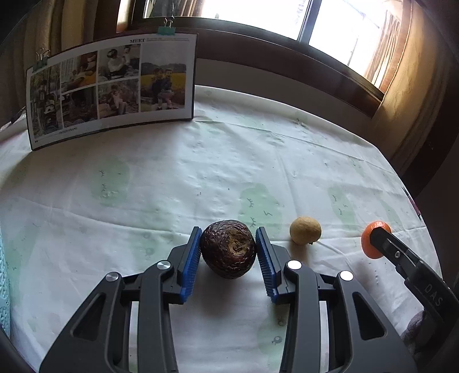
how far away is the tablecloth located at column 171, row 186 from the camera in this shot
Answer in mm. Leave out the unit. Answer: 164
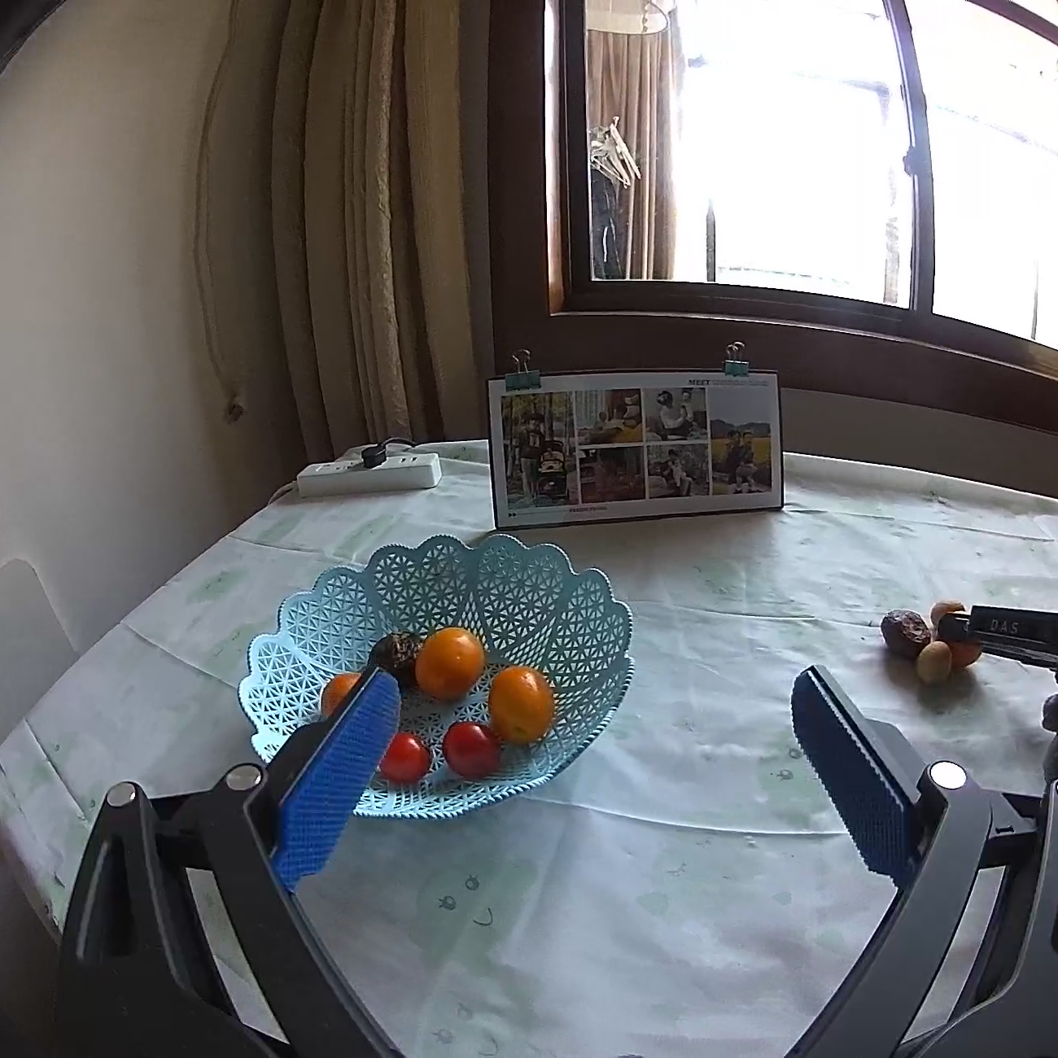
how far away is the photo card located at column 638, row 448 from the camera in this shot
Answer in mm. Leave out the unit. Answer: 476
